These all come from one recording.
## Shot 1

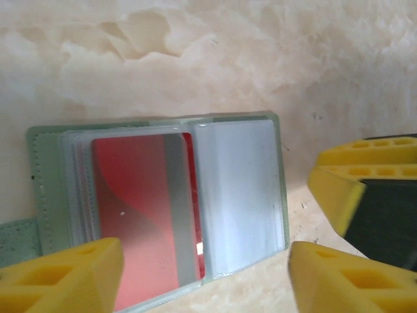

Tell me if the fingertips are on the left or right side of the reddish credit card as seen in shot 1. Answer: Right
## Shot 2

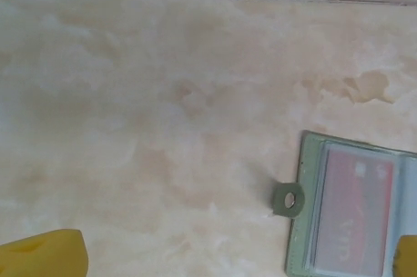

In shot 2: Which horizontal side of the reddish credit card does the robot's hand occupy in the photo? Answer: Left
